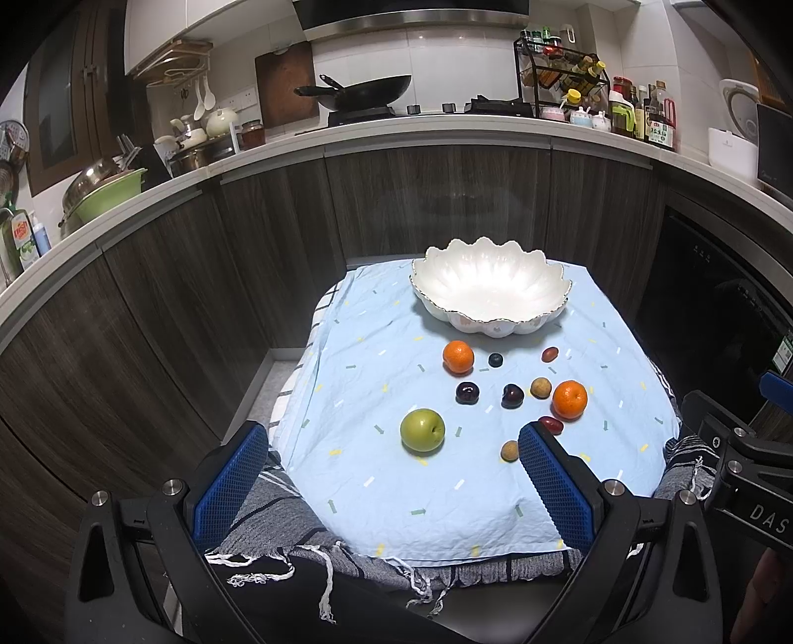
Q: Hey, can you tell me if the green apple is narrower than 70 mm? (yes/no)
A: yes
Q: Which side is the scalloped white bowl @ column 490, row 297 on compared to the blue cloth @ column 367, row 475 in the image, right or left?
A: right
Q: The green apple is fixed in place. Closer to the camera or farther from it: which way does the scalloped white bowl @ column 490, row 297 have to go to reach it?
A: closer
Q: Which vertical direction in the frame gets the blue cloth @ column 367, row 475 over to the scalloped white bowl @ column 490, row 297?
A: up
